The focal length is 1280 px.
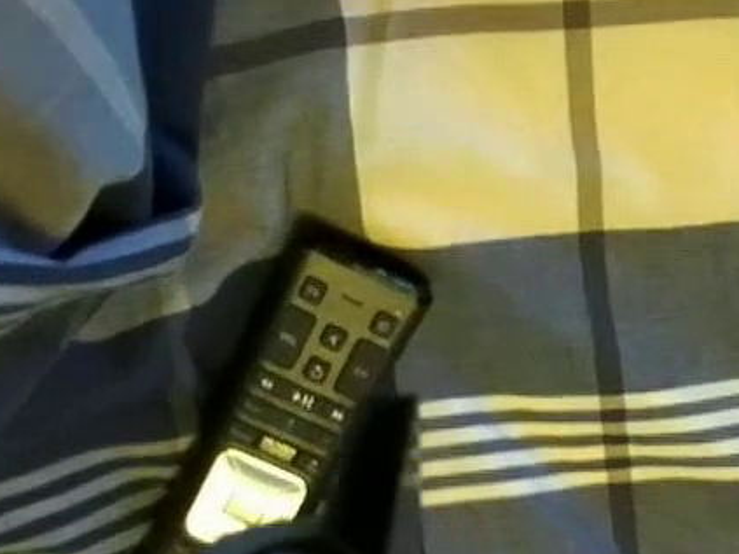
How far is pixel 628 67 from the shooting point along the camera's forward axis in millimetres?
421

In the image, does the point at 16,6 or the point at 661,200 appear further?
the point at 661,200

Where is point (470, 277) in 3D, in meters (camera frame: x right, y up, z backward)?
(0.036, 0.000, -0.443)

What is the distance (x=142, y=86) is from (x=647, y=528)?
247mm

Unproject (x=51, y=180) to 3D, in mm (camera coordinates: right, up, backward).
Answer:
(-75, 23, -319)

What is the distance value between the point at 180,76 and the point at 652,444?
21.0 centimetres

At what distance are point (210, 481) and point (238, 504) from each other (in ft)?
0.040

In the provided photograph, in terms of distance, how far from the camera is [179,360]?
0.441 metres

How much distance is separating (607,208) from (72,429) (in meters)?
0.196

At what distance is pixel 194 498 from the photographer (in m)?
0.444

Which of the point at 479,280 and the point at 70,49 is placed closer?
the point at 70,49

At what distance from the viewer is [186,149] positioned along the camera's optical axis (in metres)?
0.393

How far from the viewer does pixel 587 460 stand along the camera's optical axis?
45.8 centimetres

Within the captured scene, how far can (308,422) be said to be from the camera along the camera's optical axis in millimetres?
438

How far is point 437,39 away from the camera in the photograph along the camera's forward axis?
41.9 centimetres

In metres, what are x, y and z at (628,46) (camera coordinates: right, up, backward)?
(0.086, 0.076, -0.418)

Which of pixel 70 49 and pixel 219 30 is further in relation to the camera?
pixel 219 30

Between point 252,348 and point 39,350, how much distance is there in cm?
9.4

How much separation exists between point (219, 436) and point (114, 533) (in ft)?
0.184

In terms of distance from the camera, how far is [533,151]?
43.1 centimetres

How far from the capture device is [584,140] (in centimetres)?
43.0
